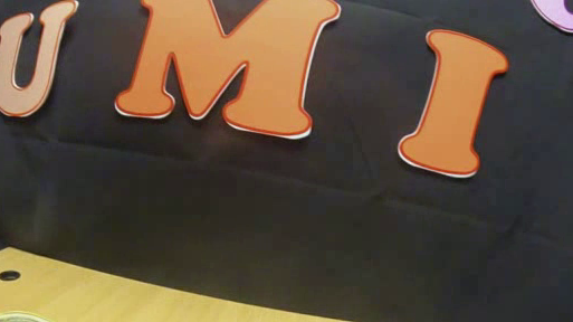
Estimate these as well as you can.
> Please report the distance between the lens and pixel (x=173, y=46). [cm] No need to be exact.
59 cm
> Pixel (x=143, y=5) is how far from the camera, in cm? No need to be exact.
59 cm
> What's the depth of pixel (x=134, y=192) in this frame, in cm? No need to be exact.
64 cm
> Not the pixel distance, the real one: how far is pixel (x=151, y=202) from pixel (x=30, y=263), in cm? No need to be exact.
36 cm
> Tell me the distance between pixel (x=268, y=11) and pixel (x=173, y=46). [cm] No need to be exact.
18 cm
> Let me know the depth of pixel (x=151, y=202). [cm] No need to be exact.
64 cm
